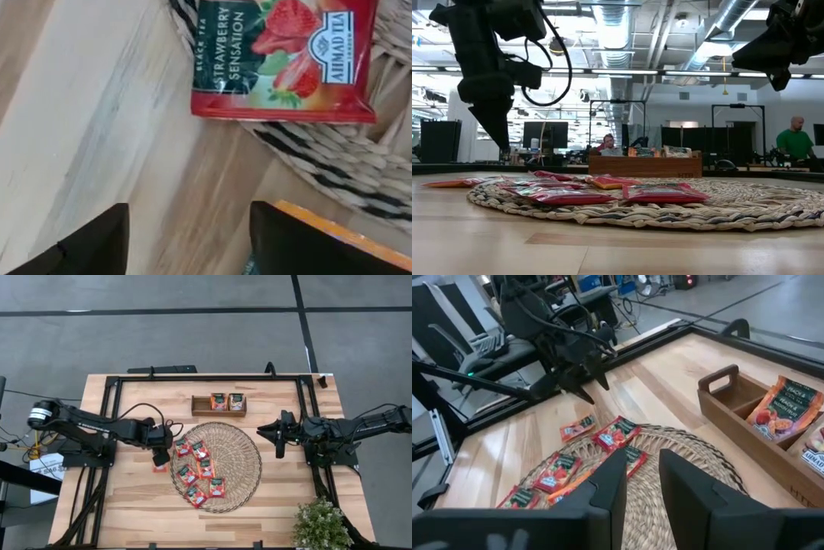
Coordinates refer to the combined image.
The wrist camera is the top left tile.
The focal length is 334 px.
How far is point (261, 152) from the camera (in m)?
0.153
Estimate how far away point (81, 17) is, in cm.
16.1
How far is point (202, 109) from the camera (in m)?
0.144
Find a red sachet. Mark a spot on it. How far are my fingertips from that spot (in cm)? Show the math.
Where the fingertips would meet: at (192, 219), depth ≈ 11.0 cm
Red sachet: at (280, 47), depth ≈ 14.0 cm
Ahead = object depth - fingertip depth = 14.0 - 11.0 = 3.0 cm
Right of the fingertips ≈ 4.1 cm
Down from the fingertips ≈ -6.7 cm
Straight-line distance = sqrt(ahead^2 + right^2 + down^2) = sqrt(3.0^2 + 4.1^2 + (-6.7)^2) = 8.4 cm
